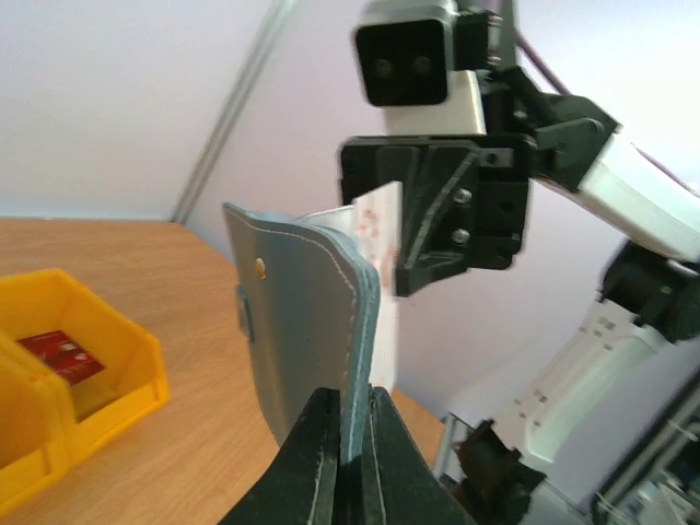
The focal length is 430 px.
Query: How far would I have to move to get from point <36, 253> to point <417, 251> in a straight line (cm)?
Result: 62.0 centimetres.
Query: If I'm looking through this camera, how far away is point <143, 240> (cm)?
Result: 80.0 centimetres.
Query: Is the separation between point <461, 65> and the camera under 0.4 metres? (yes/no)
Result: Yes.
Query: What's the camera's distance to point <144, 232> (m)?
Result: 0.832 metres.
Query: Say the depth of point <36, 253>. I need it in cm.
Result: 58.8 centimetres.
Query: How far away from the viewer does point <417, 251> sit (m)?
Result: 0.170 metres.
